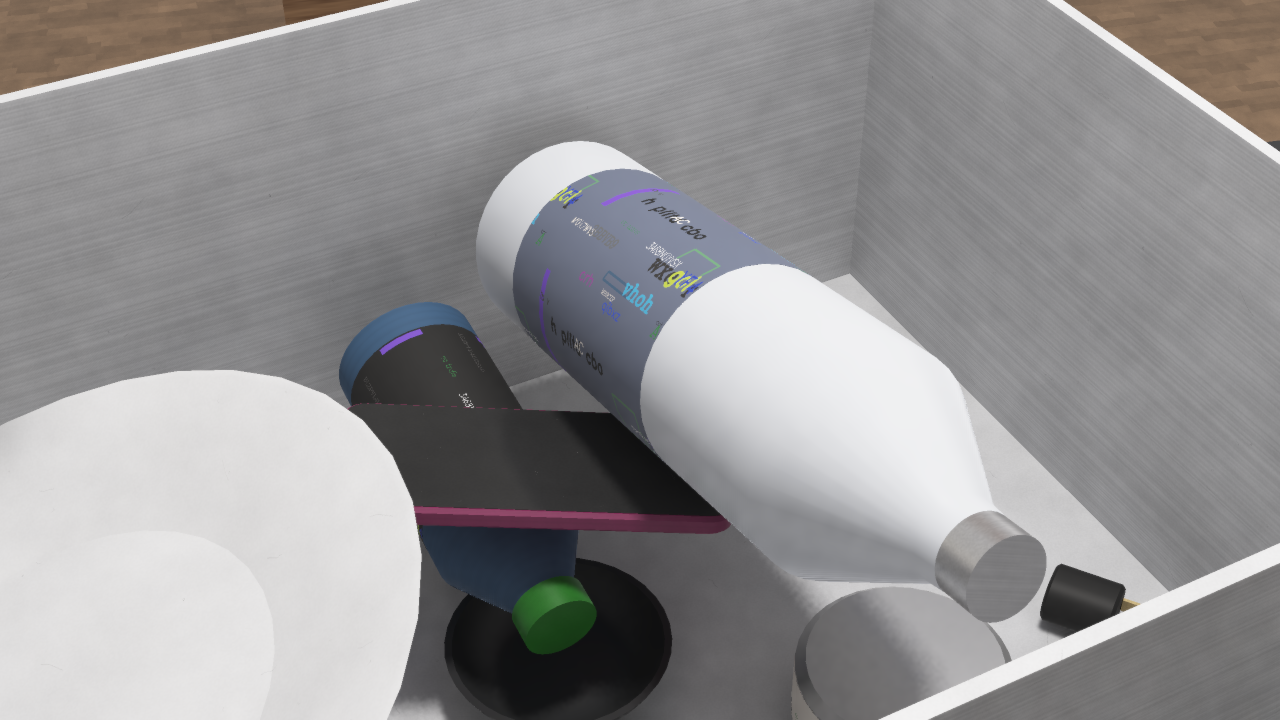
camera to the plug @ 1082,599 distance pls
732 millimetres
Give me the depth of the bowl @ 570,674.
723 millimetres
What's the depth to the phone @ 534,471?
680 millimetres
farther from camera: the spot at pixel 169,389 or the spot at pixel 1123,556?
the spot at pixel 1123,556
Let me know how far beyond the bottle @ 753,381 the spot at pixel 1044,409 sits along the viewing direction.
218 millimetres
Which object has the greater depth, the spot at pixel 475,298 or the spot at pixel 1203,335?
the spot at pixel 475,298
